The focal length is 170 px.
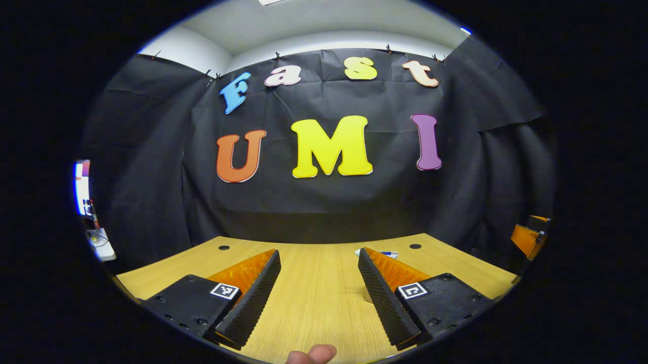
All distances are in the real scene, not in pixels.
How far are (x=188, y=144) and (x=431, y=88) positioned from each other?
1.060 metres

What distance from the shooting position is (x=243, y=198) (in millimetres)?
489

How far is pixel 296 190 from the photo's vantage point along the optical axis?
488 mm

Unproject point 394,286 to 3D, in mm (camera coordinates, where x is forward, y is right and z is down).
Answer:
(68, 41, 65)

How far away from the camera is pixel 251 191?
48.7 cm

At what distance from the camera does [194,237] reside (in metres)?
0.507

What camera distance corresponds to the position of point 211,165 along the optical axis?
1.587 ft

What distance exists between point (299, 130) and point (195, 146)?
1.420 feet

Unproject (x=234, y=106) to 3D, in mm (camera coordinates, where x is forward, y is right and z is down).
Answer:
(480, -335, -340)

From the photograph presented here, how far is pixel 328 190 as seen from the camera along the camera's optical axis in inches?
19.27

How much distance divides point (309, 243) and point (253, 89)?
674 mm

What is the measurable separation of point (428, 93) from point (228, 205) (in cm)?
90.9

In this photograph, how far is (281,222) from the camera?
50.3 centimetres

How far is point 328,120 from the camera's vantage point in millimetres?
460

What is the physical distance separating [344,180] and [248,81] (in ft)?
1.922

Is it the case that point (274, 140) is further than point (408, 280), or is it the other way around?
point (274, 140)

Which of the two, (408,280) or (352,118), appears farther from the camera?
(352,118)

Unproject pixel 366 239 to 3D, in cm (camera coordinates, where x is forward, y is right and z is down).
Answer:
(51.8, 15.2, 21.3)

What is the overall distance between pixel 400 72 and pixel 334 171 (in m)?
0.560

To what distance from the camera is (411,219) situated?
50.6 centimetres
